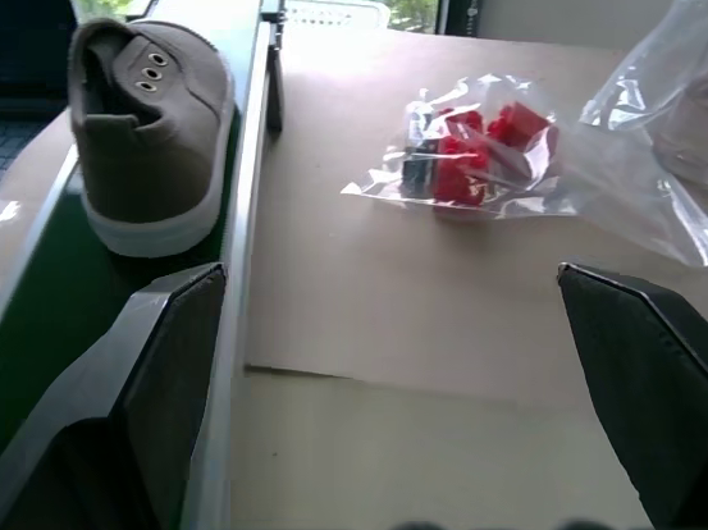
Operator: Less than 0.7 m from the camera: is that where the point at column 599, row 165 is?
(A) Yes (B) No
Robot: A
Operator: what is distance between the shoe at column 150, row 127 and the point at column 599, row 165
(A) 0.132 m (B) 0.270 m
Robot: B
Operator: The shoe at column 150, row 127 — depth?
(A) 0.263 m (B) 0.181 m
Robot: B
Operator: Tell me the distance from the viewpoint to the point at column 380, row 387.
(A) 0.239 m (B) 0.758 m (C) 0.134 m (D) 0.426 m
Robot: A
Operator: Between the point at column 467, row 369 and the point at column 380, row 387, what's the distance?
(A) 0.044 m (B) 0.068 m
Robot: A
